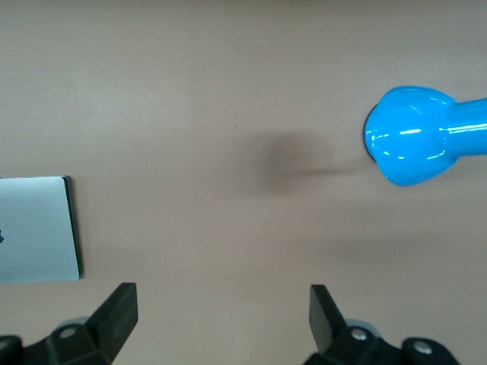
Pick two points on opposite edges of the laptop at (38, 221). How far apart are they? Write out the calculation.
True span ≈ 21.0 cm
Edges: (37, 177), (40, 280)
Span in the image = √((40 − 37)² + (280 − 177)²) = 103 px
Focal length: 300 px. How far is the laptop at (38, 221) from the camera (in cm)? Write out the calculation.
Distance = focal length × true span ÷ span in the image = 300 × 21.0 ÷ 103 = 61.2 cm
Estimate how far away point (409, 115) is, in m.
0.31
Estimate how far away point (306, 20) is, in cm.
53.0
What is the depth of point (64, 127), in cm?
55.4
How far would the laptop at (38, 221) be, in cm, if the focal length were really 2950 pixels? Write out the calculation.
Distance = focal length × true span ÷ span in the image = 2950 × 21.0 ÷ 103 = 601.5 cm
